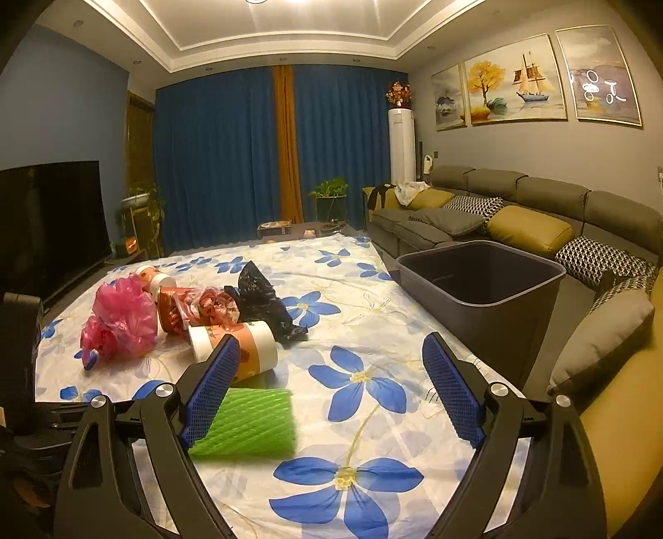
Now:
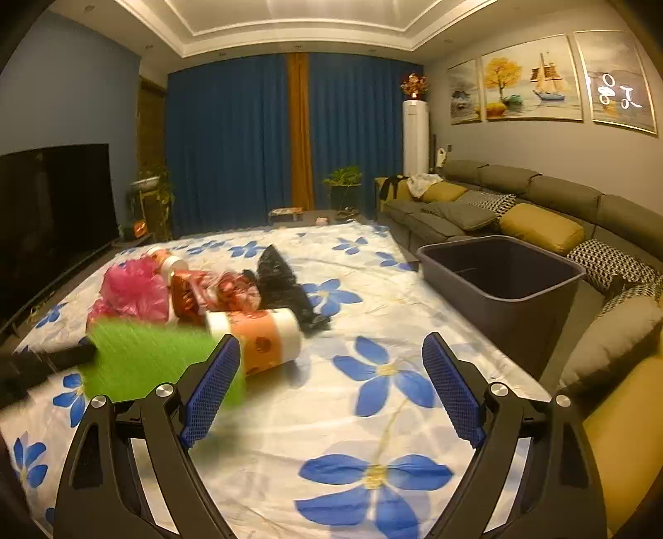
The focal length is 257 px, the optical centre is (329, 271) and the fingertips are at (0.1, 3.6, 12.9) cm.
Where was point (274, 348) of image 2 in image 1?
[252, 358]
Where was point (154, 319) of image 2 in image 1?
[143, 334]
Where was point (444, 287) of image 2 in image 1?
[420, 295]
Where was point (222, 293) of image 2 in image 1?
[202, 309]
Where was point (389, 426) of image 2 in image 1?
[360, 430]
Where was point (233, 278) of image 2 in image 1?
[215, 294]
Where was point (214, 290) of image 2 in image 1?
[196, 306]
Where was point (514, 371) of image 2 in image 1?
[487, 375]
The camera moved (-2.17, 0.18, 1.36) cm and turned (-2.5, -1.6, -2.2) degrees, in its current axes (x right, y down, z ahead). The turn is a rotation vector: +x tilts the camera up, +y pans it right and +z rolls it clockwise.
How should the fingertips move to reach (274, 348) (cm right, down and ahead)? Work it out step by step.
Same point in image 1: (252, 358)
Lens distortion: too large to triangulate
Depth by eye: about 21.2 cm
Right of the camera: about -4.8 cm
Down from the camera: about 6.6 cm
From the fingertips = (right, down, depth) - fingertips = (-4.8, 6.6, 21.2) - (0.1, 3.6, 12.9) = (-4.9, 3.0, 8.3) cm
Between the fingers? no
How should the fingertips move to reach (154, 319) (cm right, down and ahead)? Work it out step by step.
Same point in image 1: (143, 334)
Lens distortion: too large to triangulate
Depth by eye: about 26.1 cm
Right of the camera: about -21.8 cm
Down from the camera: about 6.0 cm
From the fingertips = (right, down, depth) - fingertips = (-21.8, 6.0, 26.1) - (0.1, 3.6, 12.9) = (-21.9, 2.4, 13.2) cm
Between the fingers? no
